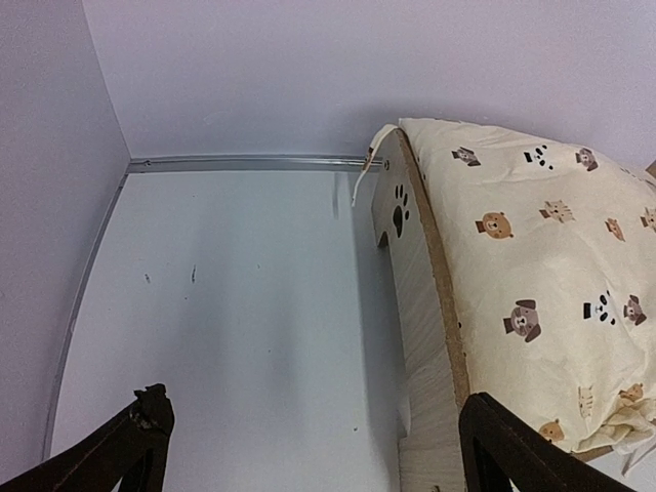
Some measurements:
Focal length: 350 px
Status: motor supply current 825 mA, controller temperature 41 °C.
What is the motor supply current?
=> The motor supply current is 825 mA.
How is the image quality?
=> The image is evenly lit but slightly soft and grainy.
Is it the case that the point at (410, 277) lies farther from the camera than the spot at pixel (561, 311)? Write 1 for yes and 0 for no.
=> 1
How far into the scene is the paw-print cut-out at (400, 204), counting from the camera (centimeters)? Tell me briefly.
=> Around 35 cm.
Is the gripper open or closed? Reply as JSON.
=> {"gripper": "open"}
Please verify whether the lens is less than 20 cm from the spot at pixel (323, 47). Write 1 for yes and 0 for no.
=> 0
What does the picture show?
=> A wooden pet bed with a cream animal-print cushion sits on a pale surface against light walls, with dark gripper fingers at the bottom edge.
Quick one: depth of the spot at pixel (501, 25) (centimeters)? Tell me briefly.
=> About 36 cm from the camera.
